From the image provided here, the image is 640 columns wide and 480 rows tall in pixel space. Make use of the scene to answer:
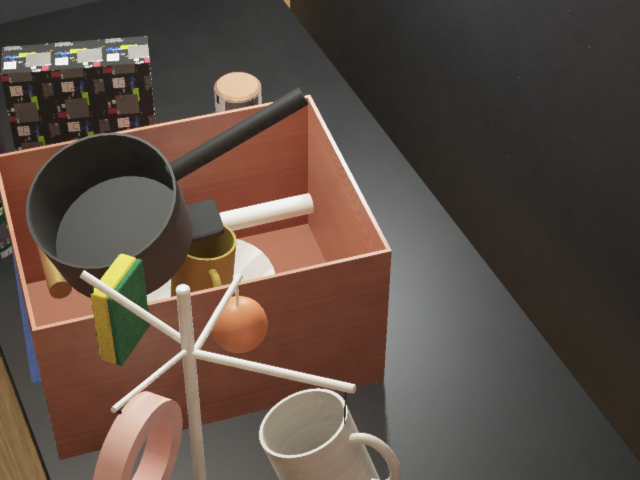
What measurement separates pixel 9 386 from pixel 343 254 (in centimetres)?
116.7

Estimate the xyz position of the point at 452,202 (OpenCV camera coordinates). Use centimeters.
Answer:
(20.0, -5.7, 202.4)

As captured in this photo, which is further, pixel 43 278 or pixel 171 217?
pixel 43 278

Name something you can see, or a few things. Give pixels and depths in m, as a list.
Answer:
- ball (240, 326): 1.309 m
- pot (127, 199): 1.575 m

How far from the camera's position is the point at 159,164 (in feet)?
5.003

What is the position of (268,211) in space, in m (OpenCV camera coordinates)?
(-0.064, -0.035, 1.660)

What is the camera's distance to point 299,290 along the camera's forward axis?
1488mm

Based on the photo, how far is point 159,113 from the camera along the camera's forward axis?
2026 mm

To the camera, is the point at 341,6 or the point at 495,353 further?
the point at 341,6

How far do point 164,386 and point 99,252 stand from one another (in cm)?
17.3

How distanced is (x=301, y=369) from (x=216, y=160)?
310 millimetres

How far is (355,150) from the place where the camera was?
1965mm

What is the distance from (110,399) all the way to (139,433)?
1.381 ft

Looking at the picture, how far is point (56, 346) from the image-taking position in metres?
1.427

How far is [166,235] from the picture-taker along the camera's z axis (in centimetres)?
145.9

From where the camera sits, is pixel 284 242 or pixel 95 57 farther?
pixel 284 242

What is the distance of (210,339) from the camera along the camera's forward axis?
4.906ft

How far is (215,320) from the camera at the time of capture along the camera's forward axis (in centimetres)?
125.9
